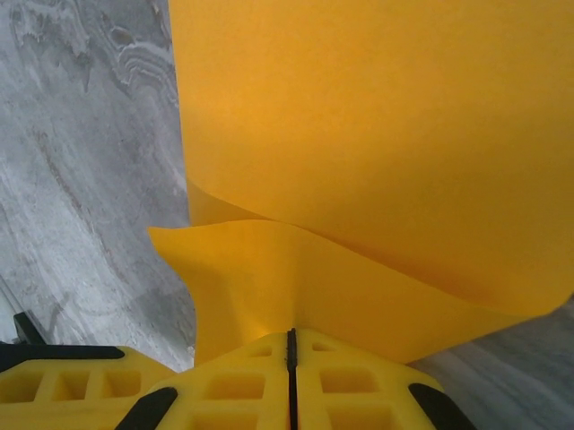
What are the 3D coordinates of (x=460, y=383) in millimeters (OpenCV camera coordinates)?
(34, 33, 68)

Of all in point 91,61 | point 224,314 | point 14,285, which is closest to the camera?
point 224,314

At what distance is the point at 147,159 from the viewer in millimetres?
128

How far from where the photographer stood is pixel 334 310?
83mm

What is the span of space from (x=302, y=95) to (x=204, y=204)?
50 mm

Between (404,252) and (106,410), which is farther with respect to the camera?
(106,410)

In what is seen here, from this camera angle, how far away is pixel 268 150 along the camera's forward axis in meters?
0.086

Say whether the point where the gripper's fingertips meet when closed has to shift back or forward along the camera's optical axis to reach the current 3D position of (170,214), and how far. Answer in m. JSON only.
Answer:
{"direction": "forward", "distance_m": 0.033}

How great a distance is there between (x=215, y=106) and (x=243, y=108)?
11 millimetres

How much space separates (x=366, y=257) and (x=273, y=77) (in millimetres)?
45

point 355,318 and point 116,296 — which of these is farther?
point 116,296

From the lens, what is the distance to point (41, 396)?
0.090 metres

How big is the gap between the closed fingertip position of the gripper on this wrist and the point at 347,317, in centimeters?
2.1

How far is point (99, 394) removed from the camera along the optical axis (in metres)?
0.094

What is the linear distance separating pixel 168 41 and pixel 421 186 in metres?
0.087

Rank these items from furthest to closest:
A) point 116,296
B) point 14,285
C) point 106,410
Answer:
point 14,285 > point 116,296 > point 106,410

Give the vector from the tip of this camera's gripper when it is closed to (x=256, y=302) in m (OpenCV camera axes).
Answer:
(-0.010, -0.010, 0.010)

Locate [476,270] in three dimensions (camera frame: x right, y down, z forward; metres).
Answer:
(0.033, 0.010, 0.060)

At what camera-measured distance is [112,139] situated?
0.144 metres

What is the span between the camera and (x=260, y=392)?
70 millimetres

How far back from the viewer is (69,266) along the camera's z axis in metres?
0.229

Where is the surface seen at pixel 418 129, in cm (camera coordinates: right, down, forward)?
(2.3, -1.5, 6.2)

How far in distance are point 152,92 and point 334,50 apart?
72 mm

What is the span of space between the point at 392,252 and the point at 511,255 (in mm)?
21

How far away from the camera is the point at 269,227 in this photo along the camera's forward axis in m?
0.091

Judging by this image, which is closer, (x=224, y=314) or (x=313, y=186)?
(x=313, y=186)

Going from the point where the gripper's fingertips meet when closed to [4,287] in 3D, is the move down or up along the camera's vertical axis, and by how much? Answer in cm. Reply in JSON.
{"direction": "down", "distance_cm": 5.8}
